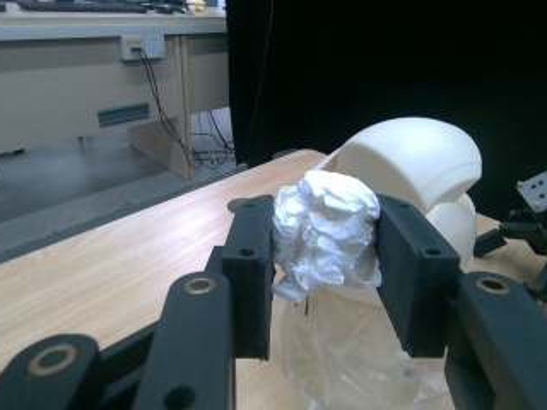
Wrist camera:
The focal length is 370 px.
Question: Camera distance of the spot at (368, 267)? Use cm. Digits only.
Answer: 10.1

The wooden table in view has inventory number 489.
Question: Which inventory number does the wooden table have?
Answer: 489

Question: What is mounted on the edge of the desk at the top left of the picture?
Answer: A power outlet with a cable plugged in

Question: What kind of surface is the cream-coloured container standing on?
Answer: It is standing on a light wood-grain tabletop.

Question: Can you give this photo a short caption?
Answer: A robot gripper holds a crumpled white tissue above an open bin on a wooden table.

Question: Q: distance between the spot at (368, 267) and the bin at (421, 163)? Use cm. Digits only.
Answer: 13.9

